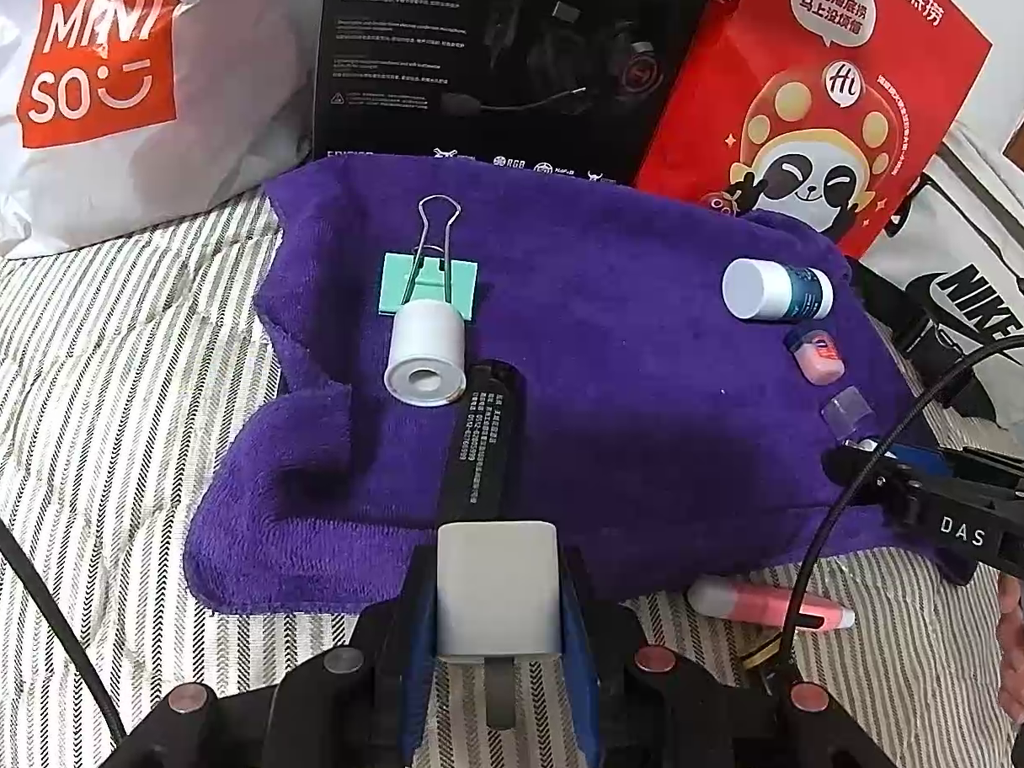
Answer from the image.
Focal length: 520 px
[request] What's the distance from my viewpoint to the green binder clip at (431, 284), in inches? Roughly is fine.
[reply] 9 inches
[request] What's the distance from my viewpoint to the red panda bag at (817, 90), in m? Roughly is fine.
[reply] 0.23 metres
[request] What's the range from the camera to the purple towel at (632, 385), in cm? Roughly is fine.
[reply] 23 centimetres
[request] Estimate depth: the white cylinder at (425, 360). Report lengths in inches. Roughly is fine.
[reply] 7 inches
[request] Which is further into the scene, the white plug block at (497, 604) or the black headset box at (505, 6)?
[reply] the black headset box
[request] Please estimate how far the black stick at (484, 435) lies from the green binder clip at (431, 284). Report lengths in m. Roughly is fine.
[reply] 0.08 metres
